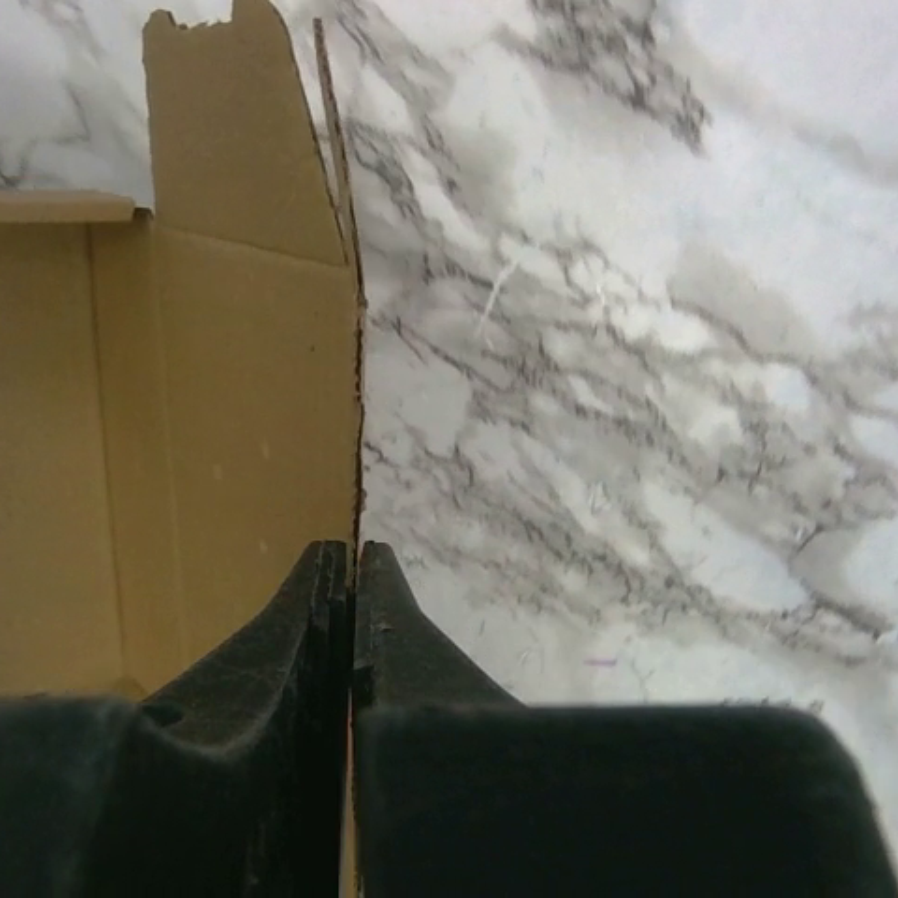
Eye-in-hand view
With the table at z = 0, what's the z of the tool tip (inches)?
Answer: 5.2
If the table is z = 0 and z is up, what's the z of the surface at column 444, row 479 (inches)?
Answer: 0.0
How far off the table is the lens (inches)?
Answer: 10.6
